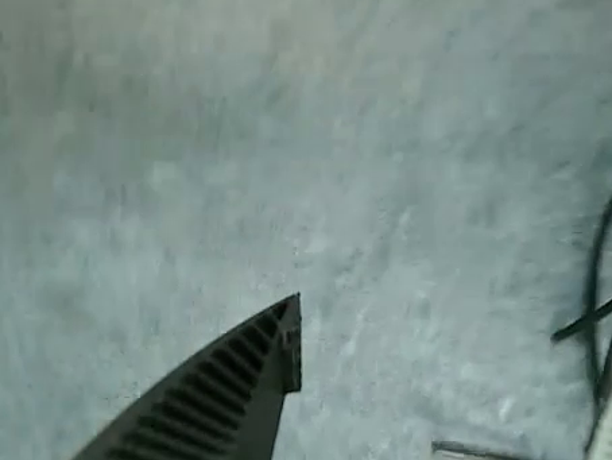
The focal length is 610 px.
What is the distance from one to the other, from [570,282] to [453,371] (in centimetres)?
5.2

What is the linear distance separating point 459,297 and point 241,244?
0.271 ft

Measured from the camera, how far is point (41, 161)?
24.5 cm

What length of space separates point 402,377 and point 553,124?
0.343 feet

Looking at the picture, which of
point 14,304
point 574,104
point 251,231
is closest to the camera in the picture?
point 574,104

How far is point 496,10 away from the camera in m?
0.209

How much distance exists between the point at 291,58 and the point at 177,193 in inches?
2.63

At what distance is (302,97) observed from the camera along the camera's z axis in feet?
0.734

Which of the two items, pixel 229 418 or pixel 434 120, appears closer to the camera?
pixel 229 418

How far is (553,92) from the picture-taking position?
20.7cm

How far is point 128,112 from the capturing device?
23.7 centimetres

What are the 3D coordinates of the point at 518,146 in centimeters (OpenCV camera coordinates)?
(7.4, -2.9, 21.0)

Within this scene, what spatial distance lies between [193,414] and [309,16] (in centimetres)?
16.7

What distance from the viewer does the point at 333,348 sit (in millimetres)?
227

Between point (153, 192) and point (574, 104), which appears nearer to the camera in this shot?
point (574, 104)

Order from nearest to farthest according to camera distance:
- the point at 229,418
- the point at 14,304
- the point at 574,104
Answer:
the point at 229,418, the point at 574,104, the point at 14,304

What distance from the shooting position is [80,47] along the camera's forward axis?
0.240m

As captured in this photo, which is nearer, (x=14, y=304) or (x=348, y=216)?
(x=348, y=216)

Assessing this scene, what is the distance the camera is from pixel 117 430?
3.52 inches

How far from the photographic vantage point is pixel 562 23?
0.205m

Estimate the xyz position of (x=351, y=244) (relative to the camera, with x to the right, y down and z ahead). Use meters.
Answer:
(0.017, 0.005, 0.223)

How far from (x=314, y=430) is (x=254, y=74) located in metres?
0.135

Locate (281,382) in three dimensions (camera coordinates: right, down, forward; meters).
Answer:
(-0.005, 0.029, 0.118)
